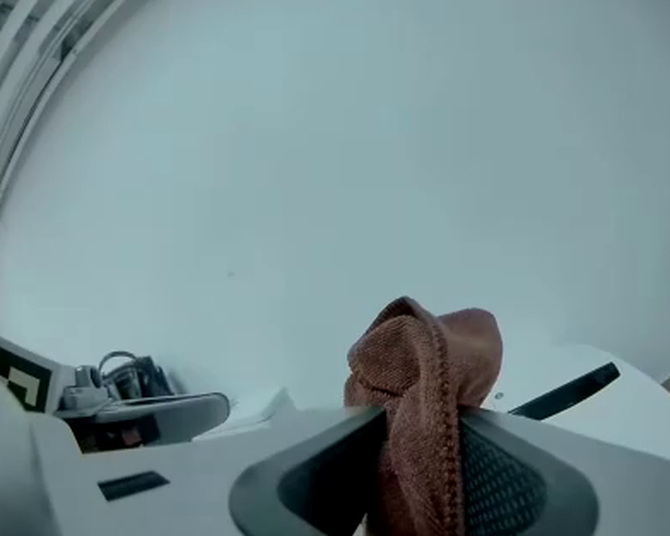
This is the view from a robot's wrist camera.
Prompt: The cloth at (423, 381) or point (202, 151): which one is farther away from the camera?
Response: point (202, 151)

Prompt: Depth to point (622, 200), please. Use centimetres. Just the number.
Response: 43.5

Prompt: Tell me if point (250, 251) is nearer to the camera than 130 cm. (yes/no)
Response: Yes.

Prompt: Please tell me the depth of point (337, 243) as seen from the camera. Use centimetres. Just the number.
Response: 68.0

